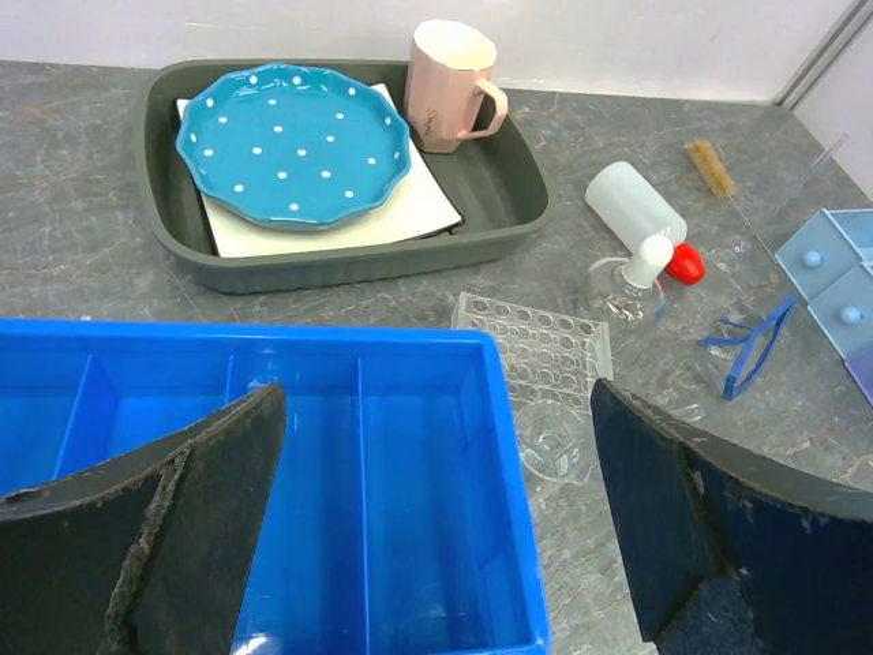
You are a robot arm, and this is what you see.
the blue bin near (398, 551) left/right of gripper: left
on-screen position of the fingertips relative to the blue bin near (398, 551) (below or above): above
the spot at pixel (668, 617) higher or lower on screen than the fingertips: lower
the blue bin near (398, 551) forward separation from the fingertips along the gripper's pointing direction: 0.032 meters
